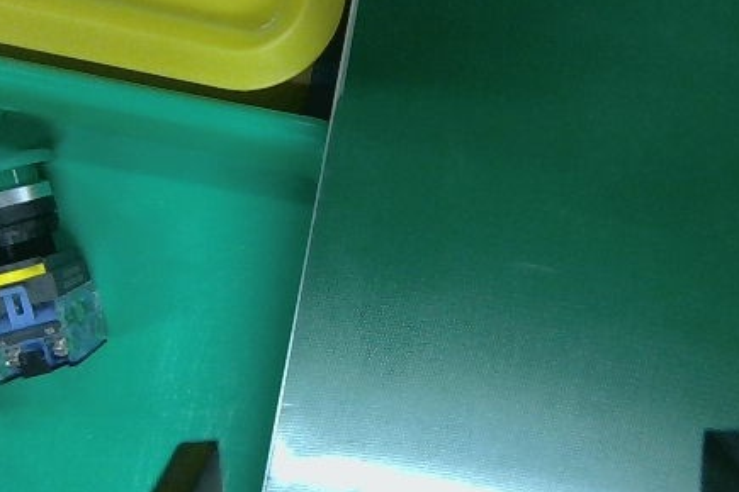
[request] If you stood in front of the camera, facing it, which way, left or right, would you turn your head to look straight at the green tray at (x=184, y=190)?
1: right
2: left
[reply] 1
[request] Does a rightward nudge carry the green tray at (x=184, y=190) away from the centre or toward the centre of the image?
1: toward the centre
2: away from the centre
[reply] 1
